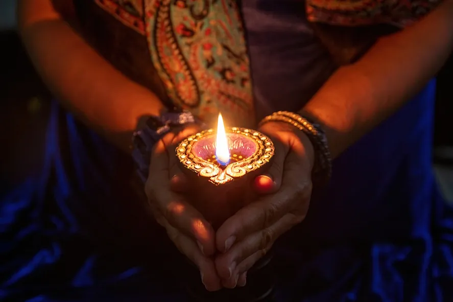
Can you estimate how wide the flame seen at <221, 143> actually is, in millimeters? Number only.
9
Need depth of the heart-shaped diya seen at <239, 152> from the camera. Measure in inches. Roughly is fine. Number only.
21
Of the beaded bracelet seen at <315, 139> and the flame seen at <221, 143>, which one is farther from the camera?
beaded bracelet
